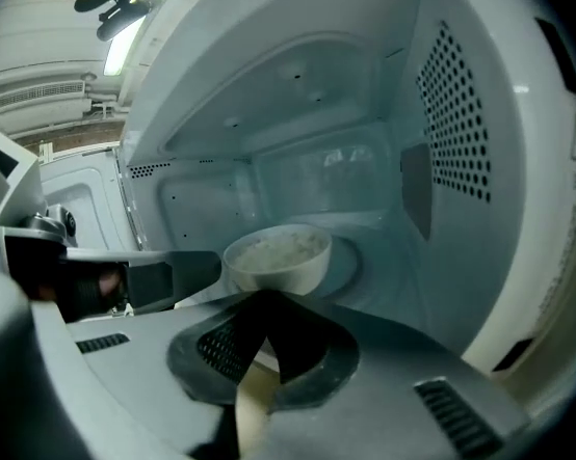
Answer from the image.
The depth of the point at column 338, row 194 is twenty-nine centimetres.
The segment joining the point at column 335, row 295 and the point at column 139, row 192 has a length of twenty-five centimetres.
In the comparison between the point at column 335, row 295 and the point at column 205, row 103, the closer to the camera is the point at column 205, row 103.
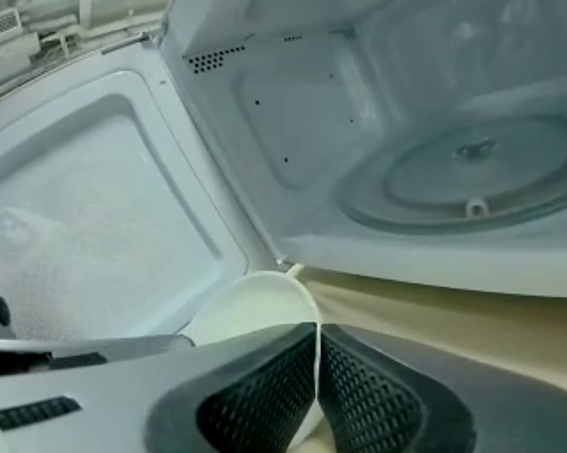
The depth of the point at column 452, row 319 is thirteen centimetres.
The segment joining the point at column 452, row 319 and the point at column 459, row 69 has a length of twenty-nine centimetres.
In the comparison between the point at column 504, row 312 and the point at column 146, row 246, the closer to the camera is the point at column 504, row 312.
